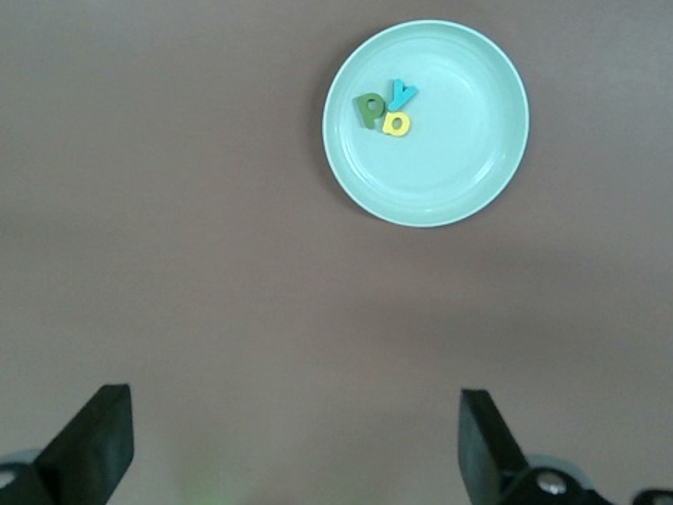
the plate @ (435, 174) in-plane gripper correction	0.114 m right, 0.036 m up
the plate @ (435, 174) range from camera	0.566 m
